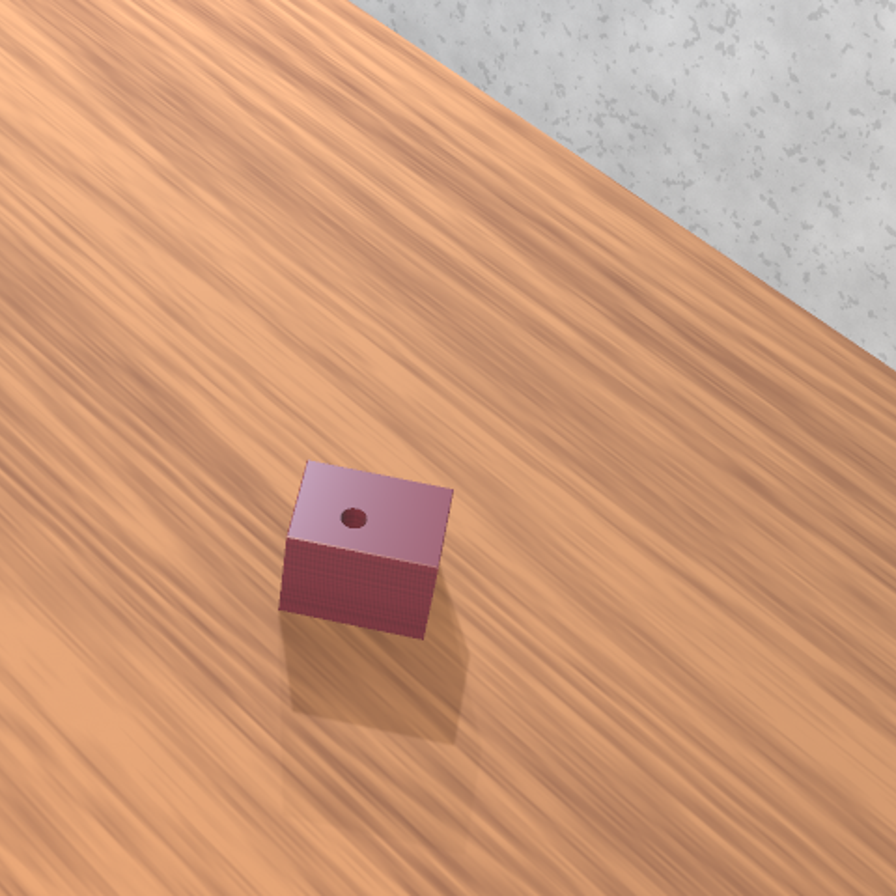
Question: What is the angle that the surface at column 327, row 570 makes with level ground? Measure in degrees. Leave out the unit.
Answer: 90

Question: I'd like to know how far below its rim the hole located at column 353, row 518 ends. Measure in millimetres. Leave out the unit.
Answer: 12

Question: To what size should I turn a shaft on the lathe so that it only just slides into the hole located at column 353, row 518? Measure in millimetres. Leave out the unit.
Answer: 11

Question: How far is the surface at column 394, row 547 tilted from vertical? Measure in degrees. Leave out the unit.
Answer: 89

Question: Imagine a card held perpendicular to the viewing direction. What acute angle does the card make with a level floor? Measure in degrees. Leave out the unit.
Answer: 43

